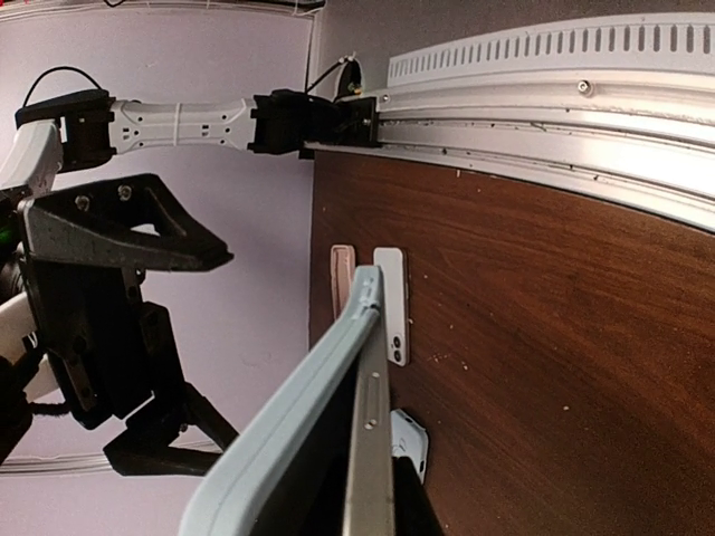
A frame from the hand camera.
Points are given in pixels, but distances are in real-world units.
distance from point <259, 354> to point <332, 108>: 591 mm
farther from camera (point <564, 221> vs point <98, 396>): Point <564, 221>
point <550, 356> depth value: 266 mm
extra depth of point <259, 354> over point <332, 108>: 360 mm
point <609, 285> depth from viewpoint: 216 mm
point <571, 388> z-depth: 248 mm
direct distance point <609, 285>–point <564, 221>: 57 mm
